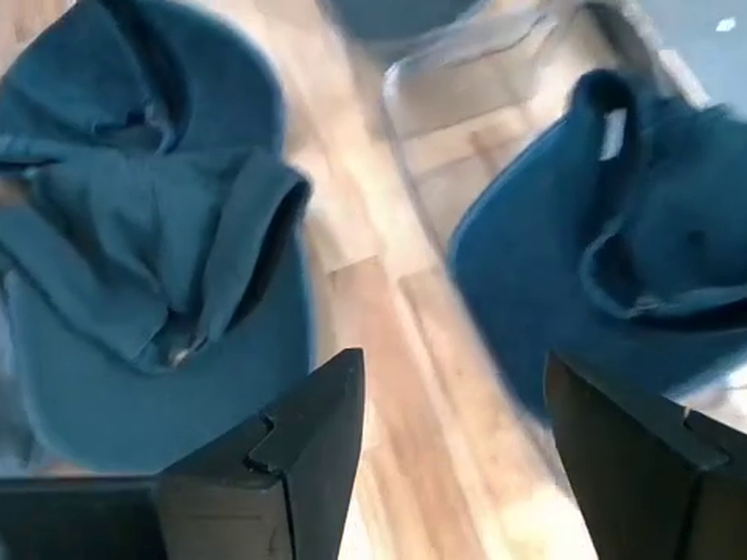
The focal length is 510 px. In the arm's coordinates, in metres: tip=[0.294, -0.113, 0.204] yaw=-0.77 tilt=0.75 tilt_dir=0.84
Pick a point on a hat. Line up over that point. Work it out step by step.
Hat: at (646, 262)
Spot straight below the gripper: (445, 445)
Error right in the picture: about 0.114 m
Error up in the picture: about 0.094 m
Picture right, in the arm's axes = (cos(yaw), sin(yaw)) = (cos(-0.77), sin(-0.77)) = (0.718, -0.696)
Picture up, in the arm's axes = (-sin(yaw), cos(yaw)) = (0.696, 0.718)
Move = error right * picture right + error up * picture up = 0.114 * (0.718, -0.696) + 0.094 * (0.696, 0.718) = (0.147, -0.012) m
Target = tip + move = (0.294, -0.113) + (0.147, -0.012) = (0.441, -0.125) m
Distance to move = sqrt(0.147^2 + (-0.012)^2) = 0.147 m
Lined up to begin with (within 0.02 m)? 0.147 >= 0.02, so no
